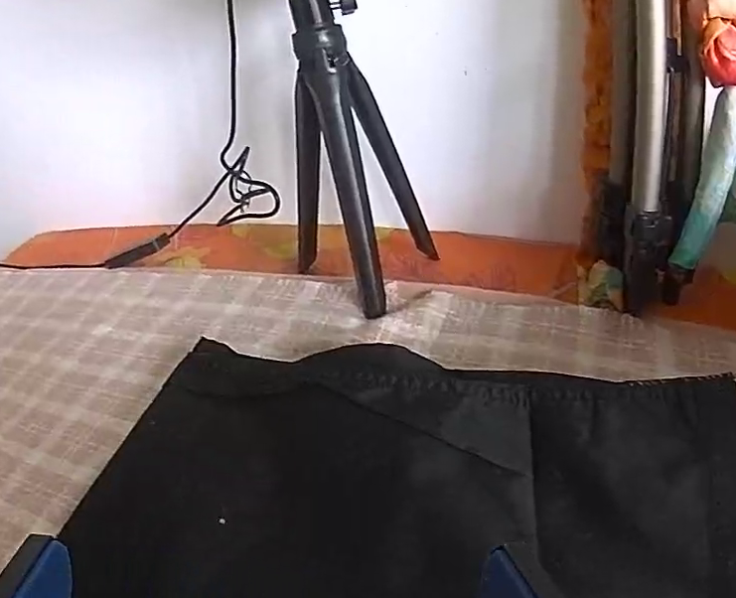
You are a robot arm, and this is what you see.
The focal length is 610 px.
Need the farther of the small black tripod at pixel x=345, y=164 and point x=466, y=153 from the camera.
Point x=466, y=153 is more distant.
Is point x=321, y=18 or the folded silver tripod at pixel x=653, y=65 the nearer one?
That would be the folded silver tripod at pixel x=653, y=65.
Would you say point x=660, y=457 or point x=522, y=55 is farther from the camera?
Point x=522, y=55, by depth.
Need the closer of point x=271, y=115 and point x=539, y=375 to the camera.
It looks like point x=539, y=375 is nearer.
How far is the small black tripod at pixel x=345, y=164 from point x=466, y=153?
approx 115mm
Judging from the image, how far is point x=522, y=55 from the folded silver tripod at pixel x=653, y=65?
~114mm
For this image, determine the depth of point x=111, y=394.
Its depth is about 359mm.
